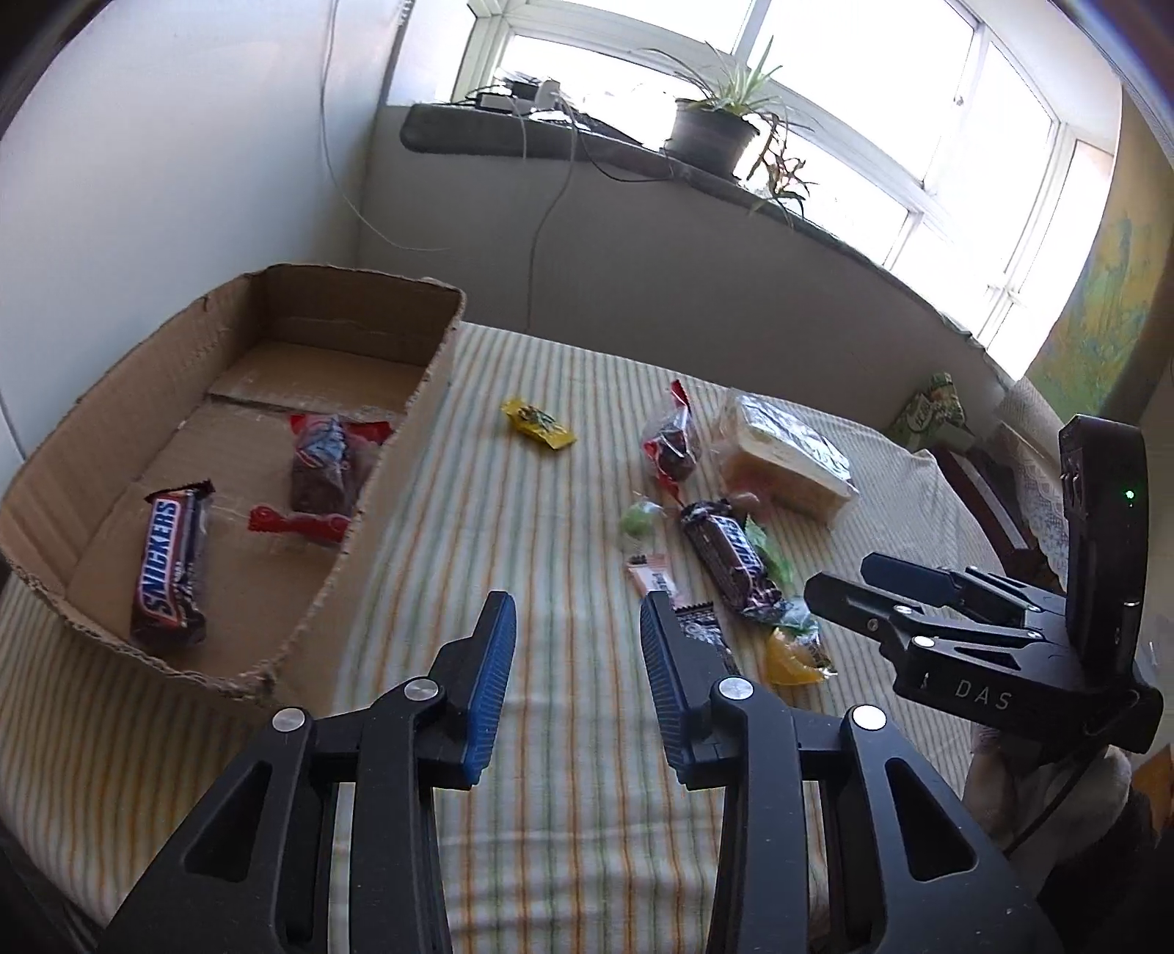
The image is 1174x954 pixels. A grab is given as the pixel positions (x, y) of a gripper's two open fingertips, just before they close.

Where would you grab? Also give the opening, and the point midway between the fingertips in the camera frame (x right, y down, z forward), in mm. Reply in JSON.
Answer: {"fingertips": [[516, 445], [555, 412]], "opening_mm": 46, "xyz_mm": [-26, -38, 281]}

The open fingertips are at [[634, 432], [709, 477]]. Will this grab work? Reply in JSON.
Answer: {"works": true}

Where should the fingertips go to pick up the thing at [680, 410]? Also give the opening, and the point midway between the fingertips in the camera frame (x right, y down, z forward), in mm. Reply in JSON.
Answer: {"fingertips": [[633, 435], [708, 473]], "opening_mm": 54, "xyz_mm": [59, -22, 285]}

